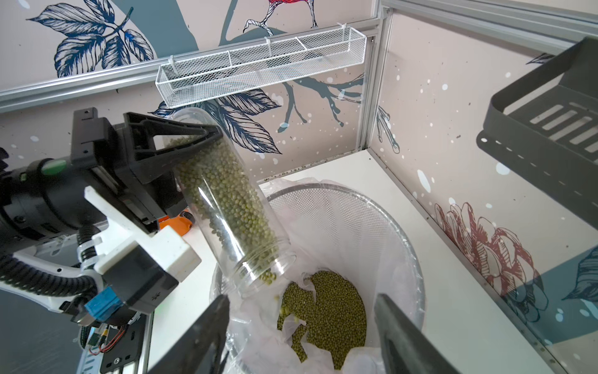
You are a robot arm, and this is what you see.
range delta the point at (439, 24) minus the beans located at (223, 194):
24.8 centimeters
range delta the bin located at (410, 252) minus the point at (108, 311):
10.8 centimeters
range delta the point at (299, 318) minus the point at (95, 267):
28.7 centimeters
range delta the point at (389, 123) minus the point at (497, 221):
23.1 centimeters
camera-to-point at (329, 124) distance:
73.1 centimeters
measured distance the beans located at (223, 194) to the point at (389, 123):
62.6 centimeters
